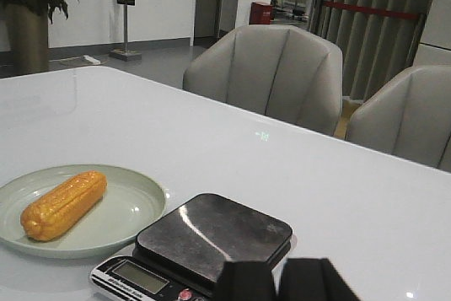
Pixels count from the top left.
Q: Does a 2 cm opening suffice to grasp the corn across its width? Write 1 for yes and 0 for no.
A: 0
